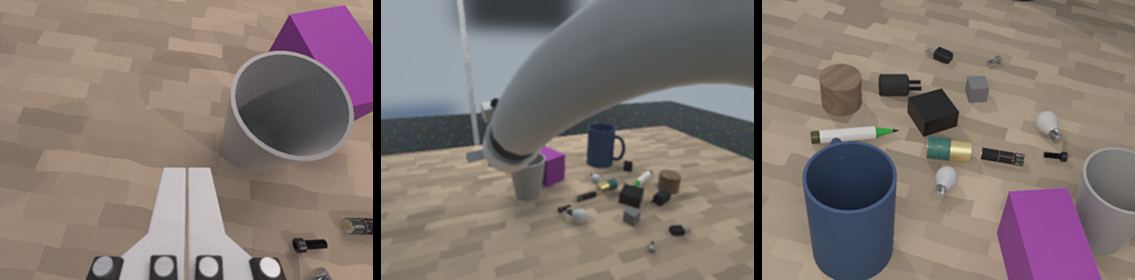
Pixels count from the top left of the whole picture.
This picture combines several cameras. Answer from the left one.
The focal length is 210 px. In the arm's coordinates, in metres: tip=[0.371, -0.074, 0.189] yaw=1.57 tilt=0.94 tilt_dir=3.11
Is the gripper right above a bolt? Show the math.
Bolt: at (308, 244)
Going straight down, the gripper lands at: (180, 199)
Gap right in the picture: about 0.113 m
Gap up in the picture: about -0.038 m
Picture right, in the arm's axes = (cos(yaw), sin(yaw)) = (cos(1.57), sin(1.57)) = (0.001, 1.000)
Picture up, in the arm's axes = (-sin(yaw), cos(yaw)) = (-1.000, 0.001)
Move = gap right * picture right + gap up * picture up = 0.113 * (0.001, 1.000) + (-0.038) * (-1.000, 0.001) = (0.038, 0.113) m
Goal = tip + move = (0.371, -0.074) + (0.038, 0.113) = (0.409, 0.039) m
Length of the move = sqrt(0.038^2 + 0.113^2) = 0.119 m
Lined up (within 0.02 m)? 0.119 >= 0.02, so no
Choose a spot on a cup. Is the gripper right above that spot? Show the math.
Cup: at (285, 112)
Going straight down, the gripper lands at: (180, 199)
Gap right in the picture: about 0.096 m
Gap up in the picture: about 0.077 m
Picture right, in the arm's axes = (cos(yaw), sin(yaw)) = (cos(1.57), sin(1.57)) = (0.001, 1.000)
Picture up, in the arm's axes = (-sin(yaw), cos(yaw)) = (-1.000, 0.001)
Move = gap right * picture right + gap up * picture up = 0.096 * (0.001, 1.000) + 0.077 * (-1.000, 0.001) = (-0.077, 0.096) m
Goal = tip + move = (0.371, -0.074) + (-0.077, 0.096) = (0.294, 0.022) m
Length of the move = sqrt((-0.077)^2 + 0.096^2) = 0.123 m
Lined up (within 0.02 m)? 0.123 >= 0.02, so no
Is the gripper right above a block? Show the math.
Block: at (334, 50)
Going straight down, the gripper lands at: (180, 199)
Gap right in the picture: about 0.129 m
Gap up in the picture: about 0.121 m
Picture right, in the arm's axes = (cos(yaw), sin(yaw)) = (cos(1.57), sin(1.57)) = (0.001, 1.000)
Picture up, in the arm's axes = (-sin(yaw), cos(yaw)) = (-1.000, 0.001)
Move = gap right * picture right + gap up * picture up = 0.129 * (0.001, 1.000) + 0.121 * (-1.000, 0.001) = (-0.121, 0.129) m
Goal = tip + move = (0.371, -0.074) + (-0.121, 0.129) = (0.250, 0.055) m
Length of the move = sqrt((-0.121)^2 + 0.129^2) = 0.177 m
Lined up (within 0.02 m)? 0.177 >= 0.02, so no
